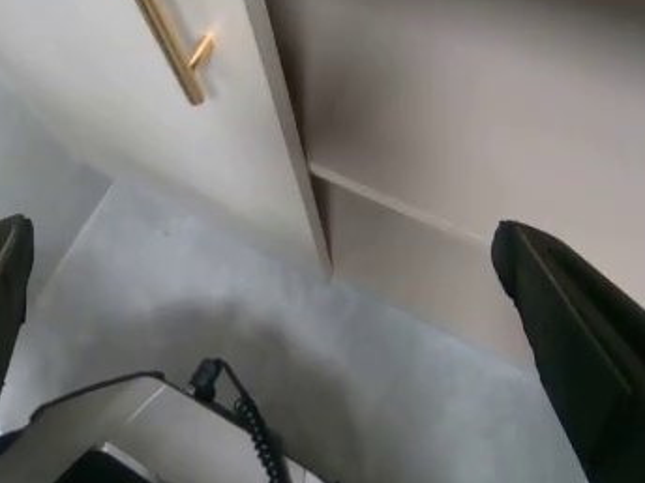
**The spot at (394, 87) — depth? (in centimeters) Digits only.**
54.5

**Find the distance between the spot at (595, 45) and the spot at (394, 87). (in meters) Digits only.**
0.164

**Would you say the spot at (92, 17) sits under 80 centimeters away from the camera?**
yep

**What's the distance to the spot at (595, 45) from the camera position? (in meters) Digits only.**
0.547

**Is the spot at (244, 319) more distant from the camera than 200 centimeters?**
nope

